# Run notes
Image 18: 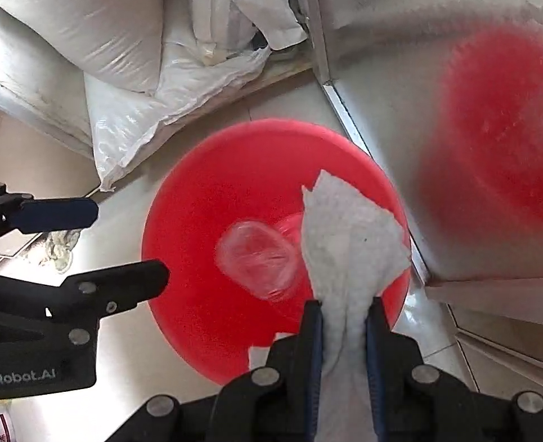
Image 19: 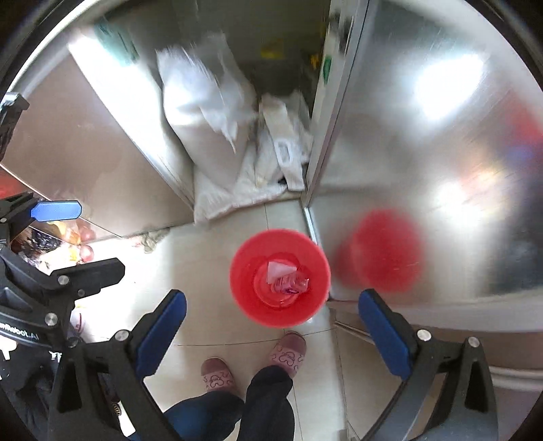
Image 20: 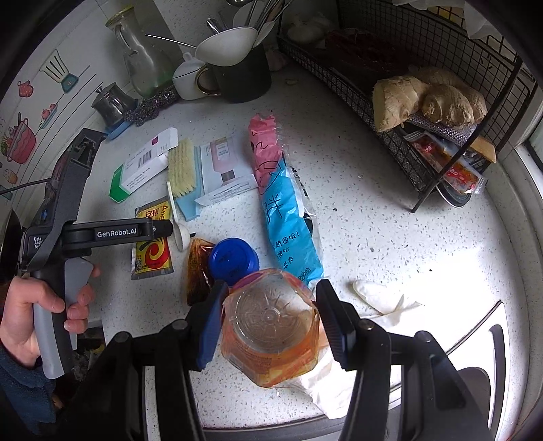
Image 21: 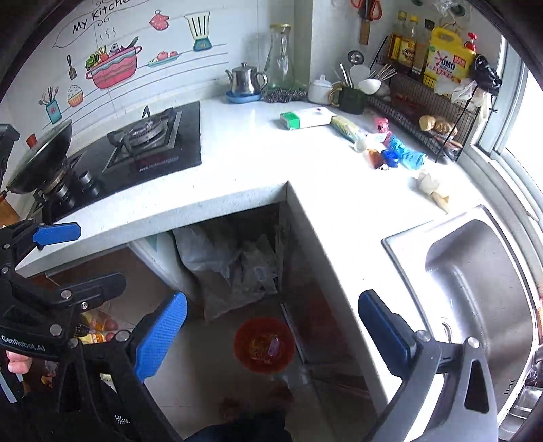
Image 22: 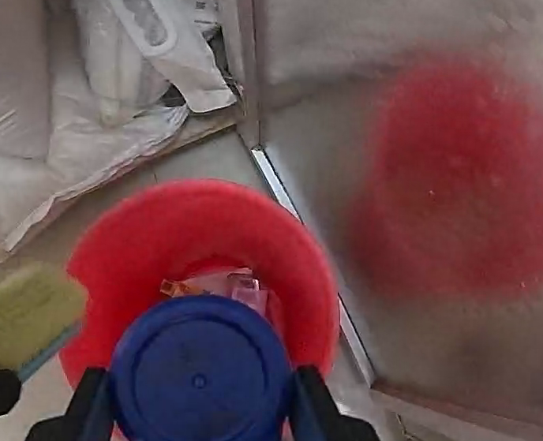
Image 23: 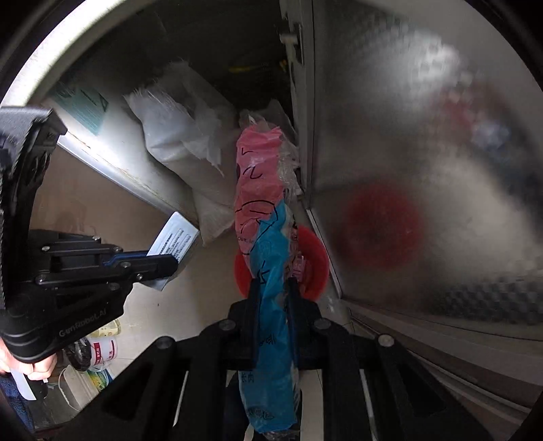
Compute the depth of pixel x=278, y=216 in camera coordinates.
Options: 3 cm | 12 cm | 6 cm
12 cm

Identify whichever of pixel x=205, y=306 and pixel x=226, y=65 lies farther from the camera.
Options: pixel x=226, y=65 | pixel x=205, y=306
pixel x=205, y=306

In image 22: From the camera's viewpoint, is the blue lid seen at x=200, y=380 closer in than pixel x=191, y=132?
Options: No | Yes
Yes

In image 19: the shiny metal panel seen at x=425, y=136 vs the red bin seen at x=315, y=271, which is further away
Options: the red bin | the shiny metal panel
the red bin

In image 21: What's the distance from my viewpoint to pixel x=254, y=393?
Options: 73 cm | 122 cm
73 cm

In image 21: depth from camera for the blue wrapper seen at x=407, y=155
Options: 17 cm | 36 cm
36 cm

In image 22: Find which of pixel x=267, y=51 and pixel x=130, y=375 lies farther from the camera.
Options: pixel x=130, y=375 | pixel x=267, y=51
pixel x=267, y=51

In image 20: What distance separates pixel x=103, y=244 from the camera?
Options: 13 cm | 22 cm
13 cm

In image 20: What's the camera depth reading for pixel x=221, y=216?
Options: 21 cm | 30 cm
21 cm

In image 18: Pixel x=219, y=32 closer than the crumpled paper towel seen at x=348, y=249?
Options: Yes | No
No

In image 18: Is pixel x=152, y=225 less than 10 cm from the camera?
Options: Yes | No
No

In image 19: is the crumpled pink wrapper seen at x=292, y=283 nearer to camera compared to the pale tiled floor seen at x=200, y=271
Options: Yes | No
Yes

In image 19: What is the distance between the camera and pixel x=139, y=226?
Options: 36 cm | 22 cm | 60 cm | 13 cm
60 cm

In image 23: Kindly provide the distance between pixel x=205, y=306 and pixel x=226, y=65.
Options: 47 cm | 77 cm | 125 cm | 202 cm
77 cm

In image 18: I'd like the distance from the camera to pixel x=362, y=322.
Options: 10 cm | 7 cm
10 cm

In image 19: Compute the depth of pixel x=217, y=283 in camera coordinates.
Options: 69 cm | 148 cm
69 cm

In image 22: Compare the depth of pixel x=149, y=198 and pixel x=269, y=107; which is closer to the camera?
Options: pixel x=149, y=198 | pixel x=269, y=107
pixel x=149, y=198

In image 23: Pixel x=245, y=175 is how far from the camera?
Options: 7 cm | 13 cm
13 cm

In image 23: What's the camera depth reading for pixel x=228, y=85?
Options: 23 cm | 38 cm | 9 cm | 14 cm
38 cm

